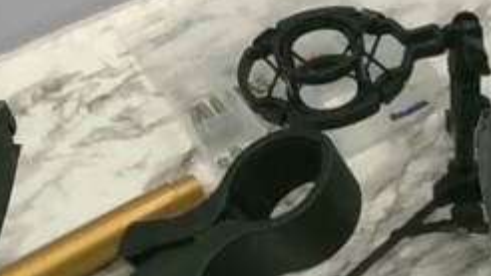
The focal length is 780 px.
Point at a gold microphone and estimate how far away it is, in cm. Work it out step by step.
Position in the image: (70, 259)
Edge pixels: (63, 234), (89, 275)
Size in the image = √((89 − 63)² + (275 − 234)²) = 49 px
Physical size ≈ 3.5 cm
Depth = focal length × physical size / size in the image = 780 × 3.5 / 49 = 55.7 cm
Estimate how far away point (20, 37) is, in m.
0.809
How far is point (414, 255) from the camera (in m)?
0.555
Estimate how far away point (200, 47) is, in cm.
76.7
